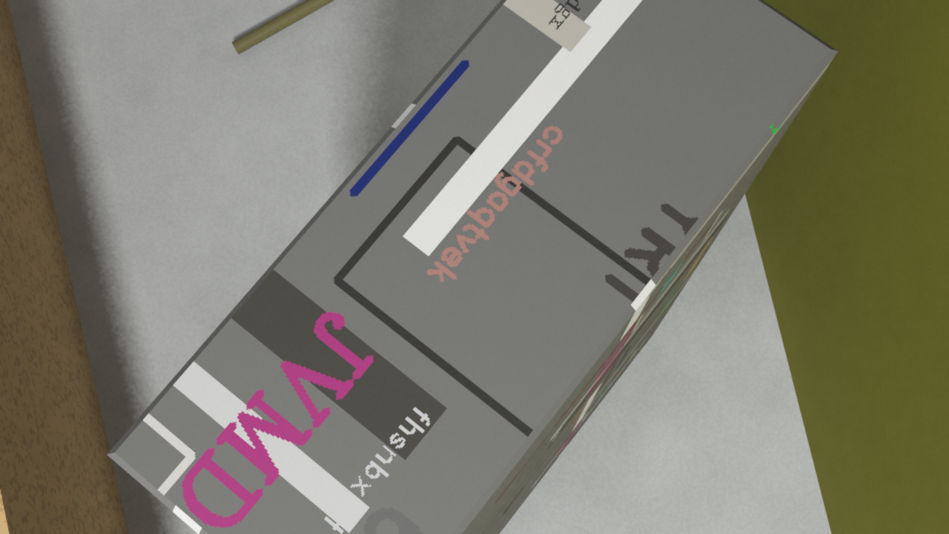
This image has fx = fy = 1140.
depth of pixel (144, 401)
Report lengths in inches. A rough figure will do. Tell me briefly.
Pixel (144, 401) appears at a camera distance of 12 in.
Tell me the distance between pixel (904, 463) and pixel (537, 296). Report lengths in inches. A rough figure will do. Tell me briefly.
The real-world distance between pixel (904, 463) and pixel (537, 296) is approximately 5 in.
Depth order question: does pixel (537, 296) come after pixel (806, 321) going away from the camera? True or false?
False.
